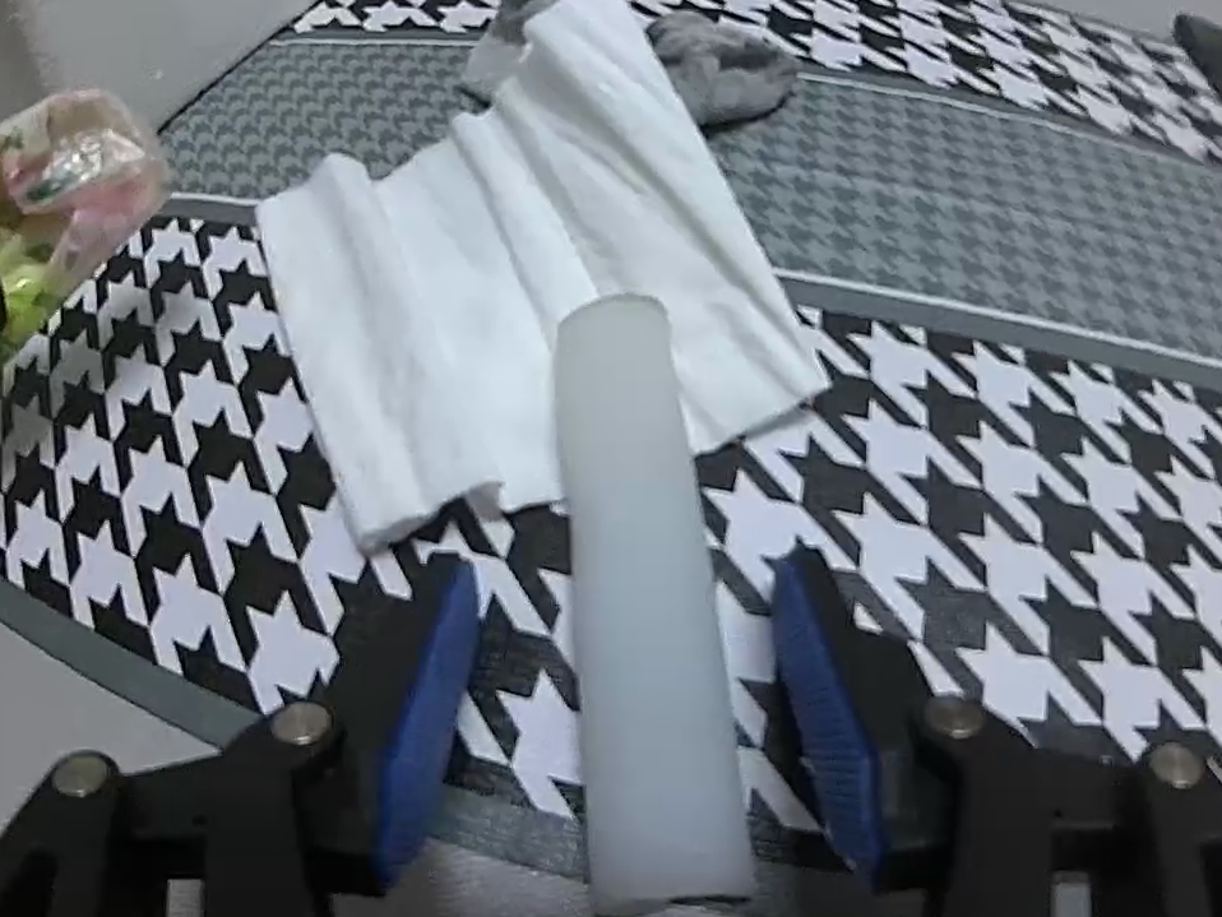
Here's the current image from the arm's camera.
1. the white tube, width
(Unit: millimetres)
Close to 22 millimeters.
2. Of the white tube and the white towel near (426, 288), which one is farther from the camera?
The white towel is more distant.
